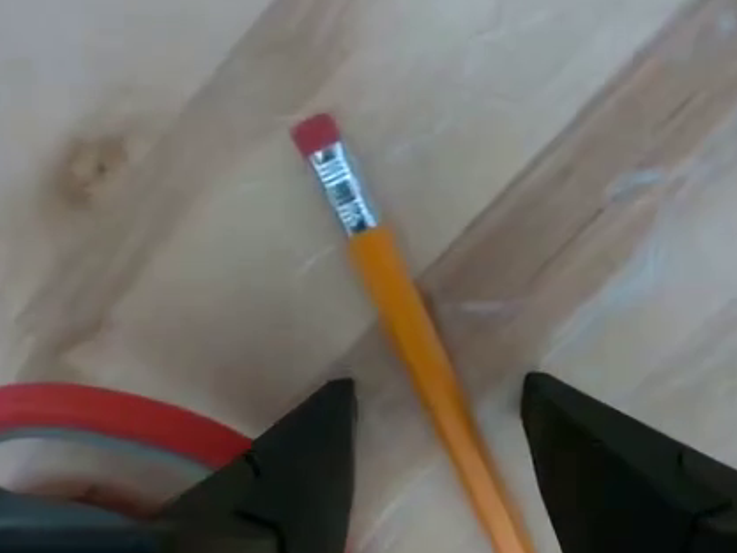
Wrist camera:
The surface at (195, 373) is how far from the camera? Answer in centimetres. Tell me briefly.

Along the camera's viewing axis, the surface at (195, 373) is 9.2 centimetres out.

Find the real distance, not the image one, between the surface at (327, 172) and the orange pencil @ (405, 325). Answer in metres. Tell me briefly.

The 3D distance between the surface at (327, 172) and the orange pencil @ (405, 325) comes to 0.026 metres.

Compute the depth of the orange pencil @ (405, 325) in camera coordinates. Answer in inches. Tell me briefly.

From the viewpoint of this photo, the orange pencil @ (405, 325) is 3.4 inches away.

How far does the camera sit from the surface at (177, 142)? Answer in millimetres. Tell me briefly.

The camera sees the surface at (177, 142) at a depth of 81 millimetres.

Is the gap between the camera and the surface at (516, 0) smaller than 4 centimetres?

no

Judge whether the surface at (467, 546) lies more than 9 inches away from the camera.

no

